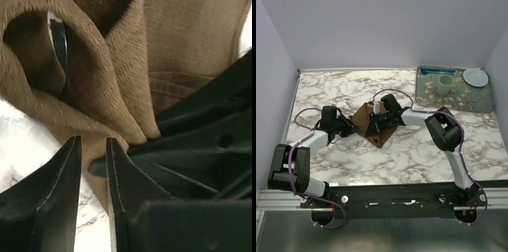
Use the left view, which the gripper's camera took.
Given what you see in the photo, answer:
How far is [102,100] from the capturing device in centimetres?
15.2

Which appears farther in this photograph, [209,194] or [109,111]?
[209,194]

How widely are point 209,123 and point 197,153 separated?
20mm

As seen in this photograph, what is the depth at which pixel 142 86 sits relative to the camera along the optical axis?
0.535ft

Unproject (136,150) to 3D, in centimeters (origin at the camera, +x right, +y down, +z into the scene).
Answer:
(0.6, 1.4, 19.0)

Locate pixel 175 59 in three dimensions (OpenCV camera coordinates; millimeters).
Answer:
(39, -54, 253)

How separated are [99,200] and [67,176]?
0.16m

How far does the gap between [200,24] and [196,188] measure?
0.439ft

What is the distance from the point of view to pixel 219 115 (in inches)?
7.34

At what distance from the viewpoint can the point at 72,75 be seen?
15.4 cm

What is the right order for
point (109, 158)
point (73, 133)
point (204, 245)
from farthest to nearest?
point (73, 133), point (109, 158), point (204, 245)

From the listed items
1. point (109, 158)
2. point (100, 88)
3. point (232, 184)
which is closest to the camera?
point (109, 158)

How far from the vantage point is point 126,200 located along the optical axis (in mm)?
78

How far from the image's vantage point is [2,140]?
0.17 metres

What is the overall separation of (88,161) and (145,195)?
0.12m

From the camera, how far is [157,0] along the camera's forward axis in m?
0.21

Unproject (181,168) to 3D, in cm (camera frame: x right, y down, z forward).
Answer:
(3.4, 2.6, 20.0)

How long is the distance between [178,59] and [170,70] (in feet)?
0.04

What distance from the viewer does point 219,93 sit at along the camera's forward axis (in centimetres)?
18.4

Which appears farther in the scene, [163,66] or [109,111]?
[163,66]

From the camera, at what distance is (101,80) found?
143 millimetres
